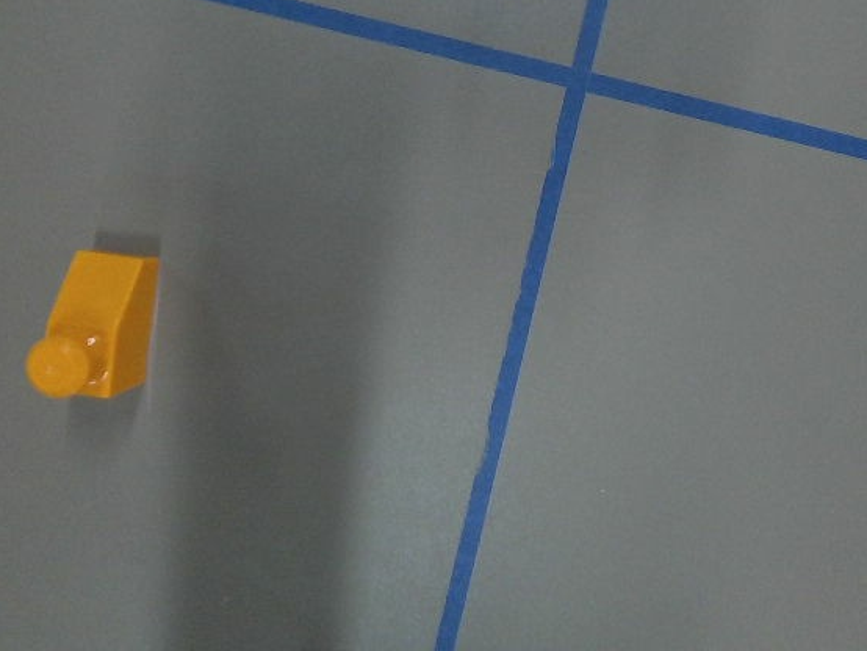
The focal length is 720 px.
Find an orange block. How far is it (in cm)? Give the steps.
Pixel: (91, 352)
Endpoints: (84, 395), (99, 252)
Apparent span = sqrt((99 - 84)**2 + (395 - 252)**2) = 144 px
Actual span ~ 6.6 cm
Depth = focal length * actual span / apparent span = 720 * 6.6 / 144 = 33.0 cm
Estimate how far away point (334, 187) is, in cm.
35.6
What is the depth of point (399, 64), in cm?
35.4
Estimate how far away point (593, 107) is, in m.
0.36
